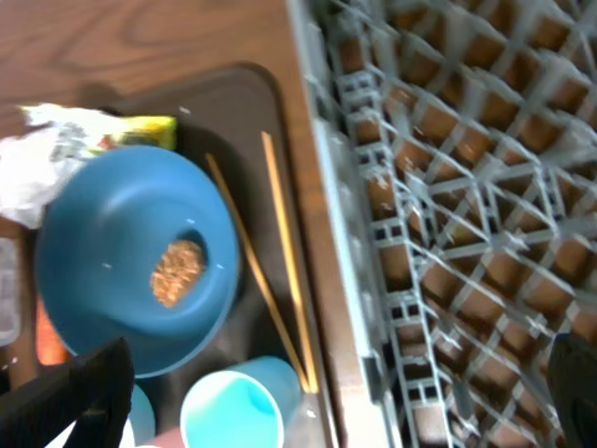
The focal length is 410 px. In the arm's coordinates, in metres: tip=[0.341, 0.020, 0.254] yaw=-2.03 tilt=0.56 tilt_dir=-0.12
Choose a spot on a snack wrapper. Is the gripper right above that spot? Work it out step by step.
Snack wrapper: pixel (41, 157)
Where the gripper would land: (405, 293)
Gap right in the image ≈ -0.363 m
Gap up in the image ≈ 0.130 m
Image right, in the arm's axes = (cos(yaw), sin(yaw)) = (cos(-2.03), sin(-2.03)) = (-0.443, -0.896)
Image up, in the arm's axes = (-sin(yaw), cos(yaw)) = (0.896, -0.443)
Move = gap right × image right + gap up × image up = -0.363 × (-0.443, -0.896) + 0.130 × (0.896, -0.443) = (0.277, 0.268) m
Goal = tip + move = (0.341, 0.020) + (0.277, 0.268) = (0.618, 0.288) m
Distance to move = √(0.277² + 0.268²) = 0.385 m
Lined up (within 0.02 m)? 0.385 ≥ 0.02, so no
